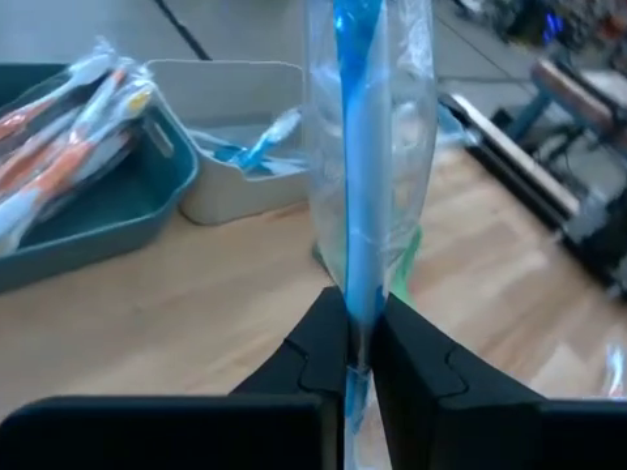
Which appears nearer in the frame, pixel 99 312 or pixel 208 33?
pixel 99 312

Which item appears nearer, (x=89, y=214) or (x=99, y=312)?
(x=99, y=312)

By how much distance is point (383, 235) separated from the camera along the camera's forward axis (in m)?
0.085

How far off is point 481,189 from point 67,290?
1.970 ft

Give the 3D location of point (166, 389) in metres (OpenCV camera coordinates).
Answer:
(-0.097, 0.103, 0.279)

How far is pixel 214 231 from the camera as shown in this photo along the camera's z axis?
38.5cm

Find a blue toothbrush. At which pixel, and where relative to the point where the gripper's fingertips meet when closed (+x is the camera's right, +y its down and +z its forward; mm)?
(350, 144), offset (-4, -37, -30)

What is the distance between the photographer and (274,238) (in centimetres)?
41.4

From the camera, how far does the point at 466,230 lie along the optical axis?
0.584 meters

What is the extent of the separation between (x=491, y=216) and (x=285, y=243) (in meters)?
0.377

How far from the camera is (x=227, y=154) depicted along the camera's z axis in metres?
0.434

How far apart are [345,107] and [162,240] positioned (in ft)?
1.008

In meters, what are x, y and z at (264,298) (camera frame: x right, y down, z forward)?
(-0.042, 0.054, 0.362)

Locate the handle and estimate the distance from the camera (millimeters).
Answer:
(350,294), 88 millimeters

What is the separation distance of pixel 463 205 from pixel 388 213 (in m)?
0.578

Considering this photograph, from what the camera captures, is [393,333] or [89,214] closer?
[393,333]

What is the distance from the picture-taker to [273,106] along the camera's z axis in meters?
0.501

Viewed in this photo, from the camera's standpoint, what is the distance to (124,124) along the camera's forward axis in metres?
0.319

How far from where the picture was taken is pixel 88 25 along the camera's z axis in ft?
6.448
